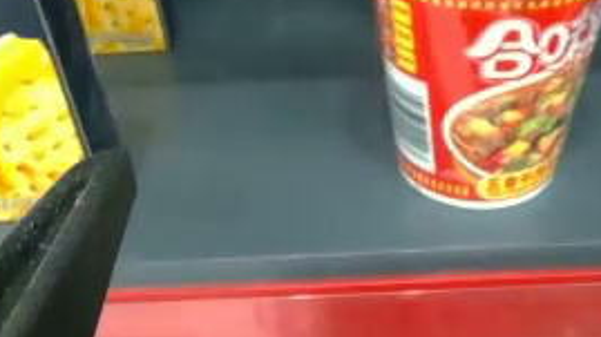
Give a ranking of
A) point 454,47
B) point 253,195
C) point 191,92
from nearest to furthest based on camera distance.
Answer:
point 454,47, point 253,195, point 191,92

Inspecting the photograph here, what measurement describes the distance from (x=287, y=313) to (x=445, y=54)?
0.106 m

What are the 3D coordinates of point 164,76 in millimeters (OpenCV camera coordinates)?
(-68, -46, 381)

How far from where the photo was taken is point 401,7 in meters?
0.236

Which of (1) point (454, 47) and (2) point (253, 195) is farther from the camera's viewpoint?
(2) point (253, 195)

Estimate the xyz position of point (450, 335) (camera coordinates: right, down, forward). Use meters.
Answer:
(0.054, 0.060, 0.257)

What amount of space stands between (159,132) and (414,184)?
0.397 feet

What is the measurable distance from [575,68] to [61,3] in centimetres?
17.6

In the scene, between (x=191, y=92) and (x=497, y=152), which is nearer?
(x=497, y=152)

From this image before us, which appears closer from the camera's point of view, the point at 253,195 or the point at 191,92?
the point at 253,195

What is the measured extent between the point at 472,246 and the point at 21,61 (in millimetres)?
167

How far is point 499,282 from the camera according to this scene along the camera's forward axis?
9.97 inches

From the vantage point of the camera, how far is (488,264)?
10.17 inches

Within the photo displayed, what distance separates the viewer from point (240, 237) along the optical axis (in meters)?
0.275

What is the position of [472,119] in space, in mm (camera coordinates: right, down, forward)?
(59, -17, 249)

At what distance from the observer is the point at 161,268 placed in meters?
0.267

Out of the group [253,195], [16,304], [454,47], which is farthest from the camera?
[253,195]

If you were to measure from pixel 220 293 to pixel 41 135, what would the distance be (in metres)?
0.085

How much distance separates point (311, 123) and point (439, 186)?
0.259 ft

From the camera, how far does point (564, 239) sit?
259 millimetres

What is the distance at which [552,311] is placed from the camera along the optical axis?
25.4 centimetres

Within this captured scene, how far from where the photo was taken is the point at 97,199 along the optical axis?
117 millimetres

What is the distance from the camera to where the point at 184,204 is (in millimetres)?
295
